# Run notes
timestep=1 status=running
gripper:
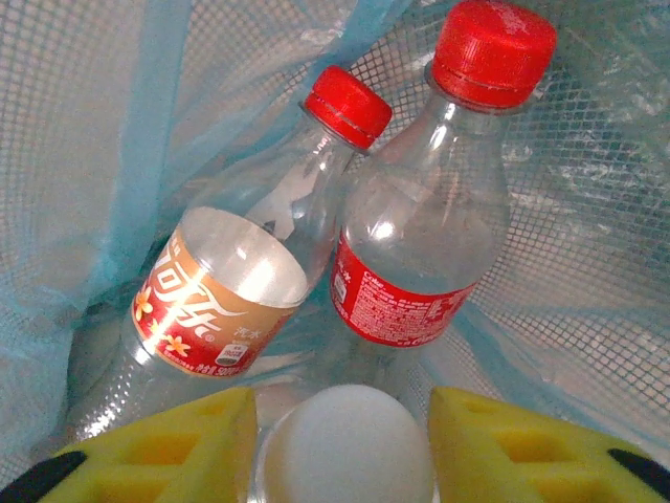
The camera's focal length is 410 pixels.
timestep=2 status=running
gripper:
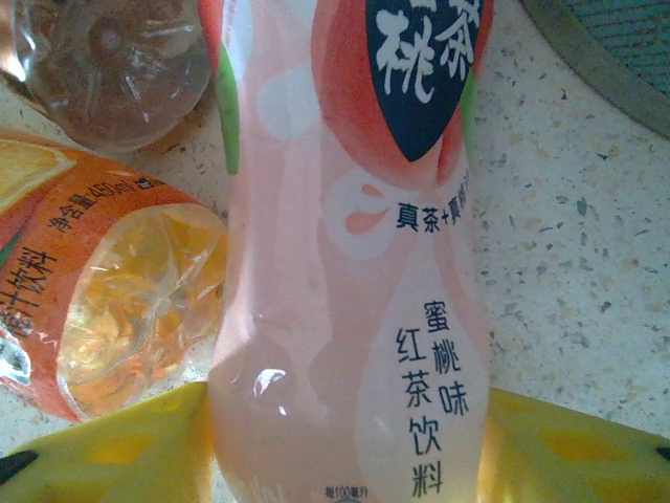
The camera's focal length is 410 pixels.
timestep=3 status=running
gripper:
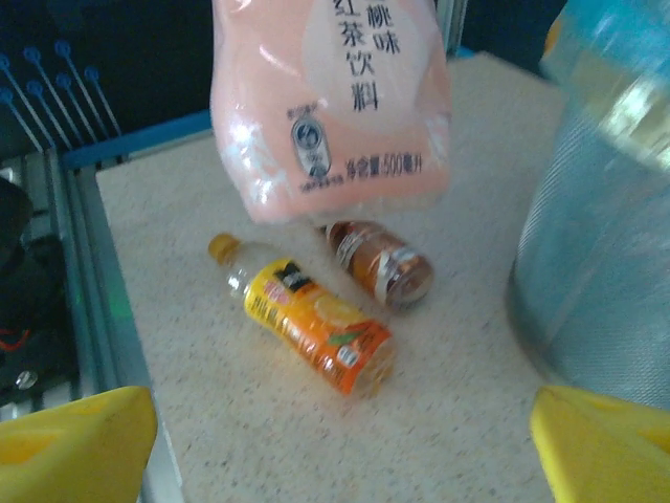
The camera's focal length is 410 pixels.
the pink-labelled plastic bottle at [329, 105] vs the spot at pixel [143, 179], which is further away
The spot at pixel [143, 179].
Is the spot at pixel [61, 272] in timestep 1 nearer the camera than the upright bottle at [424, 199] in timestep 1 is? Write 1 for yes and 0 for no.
0
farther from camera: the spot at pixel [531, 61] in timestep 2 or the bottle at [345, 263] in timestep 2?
The spot at pixel [531, 61] in timestep 2.
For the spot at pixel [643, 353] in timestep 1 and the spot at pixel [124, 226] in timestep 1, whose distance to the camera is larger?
The spot at pixel [124, 226] in timestep 1.
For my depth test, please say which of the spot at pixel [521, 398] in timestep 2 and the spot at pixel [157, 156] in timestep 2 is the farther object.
The spot at pixel [157, 156] in timestep 2.
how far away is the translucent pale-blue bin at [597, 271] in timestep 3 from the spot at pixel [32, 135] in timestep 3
Around 708mm.
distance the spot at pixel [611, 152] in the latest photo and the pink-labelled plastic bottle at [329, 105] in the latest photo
Around 170mm.
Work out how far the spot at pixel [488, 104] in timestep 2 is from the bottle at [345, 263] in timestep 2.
Around 83mm.
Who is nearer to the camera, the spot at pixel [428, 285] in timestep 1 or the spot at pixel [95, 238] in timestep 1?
The spot at pixel [428, 285] in timestep 1.
